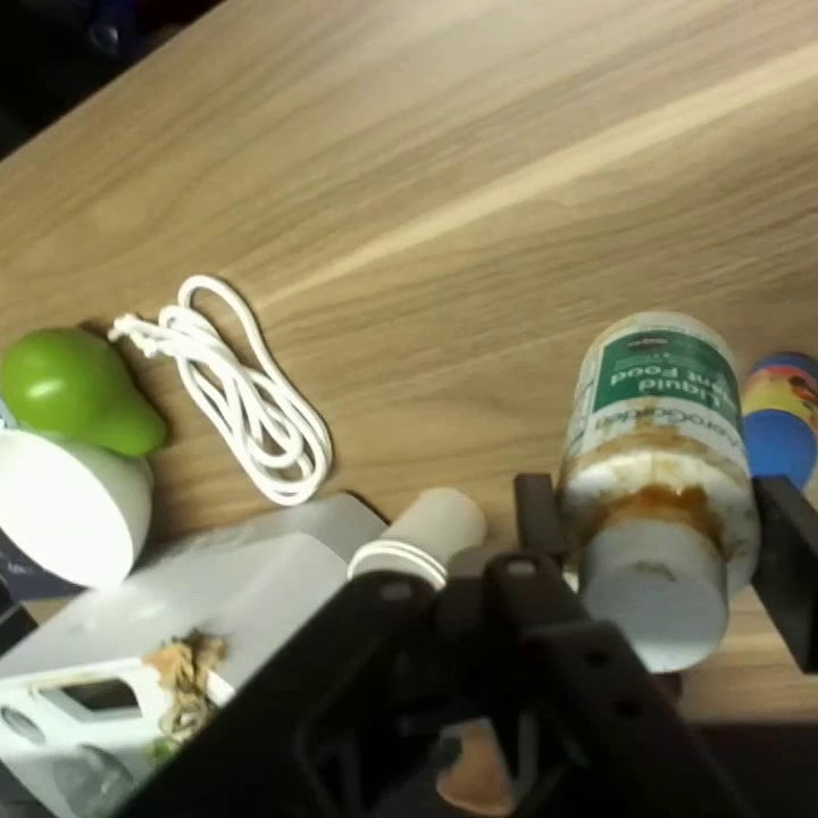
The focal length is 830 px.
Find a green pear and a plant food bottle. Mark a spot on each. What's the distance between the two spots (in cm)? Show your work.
Green pear: at (75, 386), depth ≈ 46.4 cm
Plant food bottle: at (666, 386), depth ≈ 17.7 cm
Difference across the image ≈ 27.3 cm
Depth difference = 46.4 − 17.7 = 28.7 cm
Straight-line distance = √(difference across the image² + depth difference²) = √(27.3² + 28.7²) = 39.6 cm
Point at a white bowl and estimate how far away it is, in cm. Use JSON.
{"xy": [64, 507], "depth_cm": 53.0}
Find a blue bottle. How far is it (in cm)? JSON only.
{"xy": [781, 425], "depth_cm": 30.5}
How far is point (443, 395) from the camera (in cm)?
43.3
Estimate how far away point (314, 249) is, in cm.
41.5
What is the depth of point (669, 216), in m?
0.34
